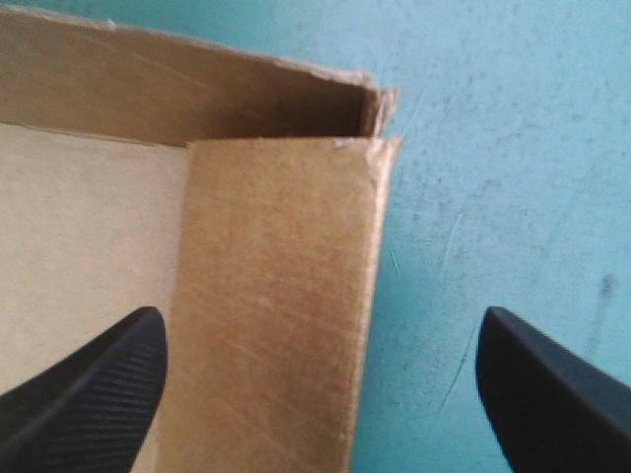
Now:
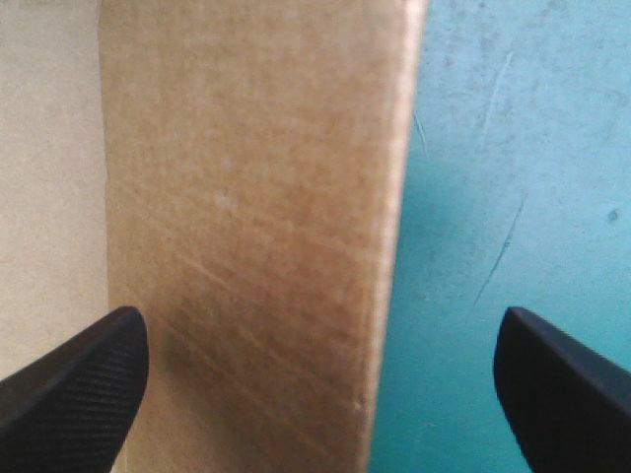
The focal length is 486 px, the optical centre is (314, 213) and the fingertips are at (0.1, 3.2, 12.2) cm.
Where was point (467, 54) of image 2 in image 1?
[429, 213]
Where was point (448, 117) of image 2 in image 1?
[416, 257]
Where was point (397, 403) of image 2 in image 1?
out of view
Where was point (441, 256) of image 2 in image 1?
[412, 368]
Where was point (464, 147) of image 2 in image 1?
[429, 280]
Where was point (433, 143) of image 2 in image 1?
[405, 275]
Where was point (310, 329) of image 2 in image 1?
[315, 386]
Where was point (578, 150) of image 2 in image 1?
[514, 288]
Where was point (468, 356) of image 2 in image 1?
[435, 459]
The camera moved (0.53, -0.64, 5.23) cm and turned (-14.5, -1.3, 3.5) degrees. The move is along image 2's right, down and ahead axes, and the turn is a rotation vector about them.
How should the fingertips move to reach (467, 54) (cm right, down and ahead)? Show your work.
Same point in image 1: (429, 213)
Lens distortion: small
Corrected for the turn = (429, 213) rotated by (14.5, 1.3, -3.5) degrees = (441, 79)
Parallax in x = 441 − 467 = -26 px
Pixels from centre = 441 − 314 = 127 px
Depth = (focal length × move right − pixels from centre × move ahead) ÷ parallax = (486 × 0.53 − 127 × 5.23) ÷ (-26) = (257.58 − 664.21) ÷ (-26) = -406.63 ÷ (-26) = 15.6 cm
Right of the camera = (x − centre x) × depth ÷ focal length = (467 − 314) × 15.6 ÷ 486 = 4.9 cm
Down from the camera = (y − centre y) × depth ÷ focal length = (54 − 213) × 15.6 ÷ 486 = -5.1 cm
From the fingertips = (right, down, depth) − fingertips = (4.9, -5.1, 15.6) − (0.1, 3.2, 12.2) = (4.8, -8.3, 3.4) cm
Is that point where the fingertips would close? no
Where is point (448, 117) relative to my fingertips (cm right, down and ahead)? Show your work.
Same point in image 1: (416, 257)
Lens distortion: small
Corrected for the turn = (416, 257) rotated by (14.5, 1.3, -3.5) degrees = (428, 126)
Parallax in x = 428 − 448 = -20 px
Pixels from centre = 428 − 314 = 114 px
Depth = (focal length × move right − pixels from centre × move ahead) ÷ parallax = (486 × 0.53 − 114 × 5.23) ÷ (-20) = (257.58 − 596.22) ÷ (-20) = -338.64 ÷ (-20) = 16.9 cm
Right of the camera = (x − centre x) × depth ÷ focal length = (448 − 314) × 16.9 ÷ 486 = 4.7 cm
Down from the camera = (y − centre y) × depth ÷ focal length = (117 − 213) × 16.9 ÷ 486 = -3.3 cm
From the fingertips = (right, down, depth) − fingertips = (4.7, -3.3, 16.9) − (0.1, 3.2, 12.2) = (4.6, -6.5, 4.7) cm
Is that point where the fingertips would close? no
